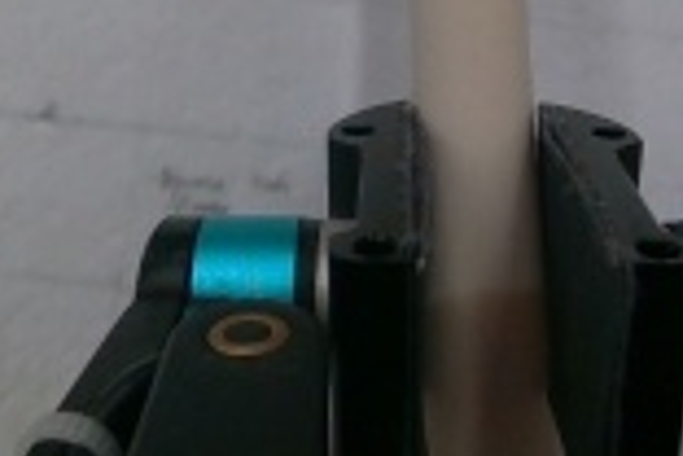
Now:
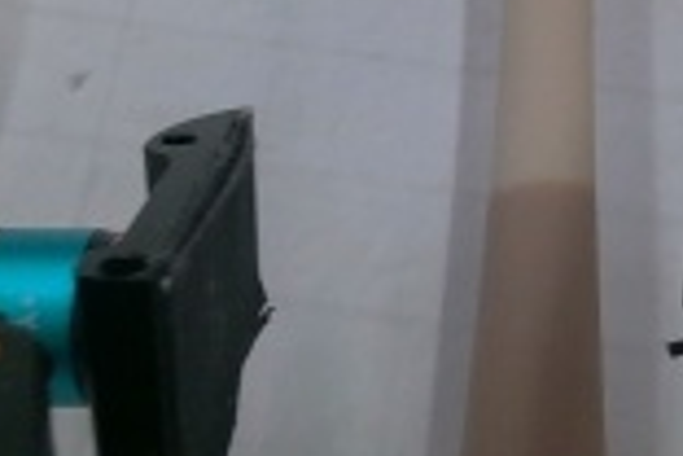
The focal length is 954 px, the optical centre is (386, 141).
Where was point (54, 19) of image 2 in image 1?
out of view
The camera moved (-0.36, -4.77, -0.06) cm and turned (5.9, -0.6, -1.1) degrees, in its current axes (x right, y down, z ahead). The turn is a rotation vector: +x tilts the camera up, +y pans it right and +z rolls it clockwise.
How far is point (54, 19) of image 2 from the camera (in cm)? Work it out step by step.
Match in image 1: out of view, so can't triangulate
Estimated depth ≈ 14.4 cm
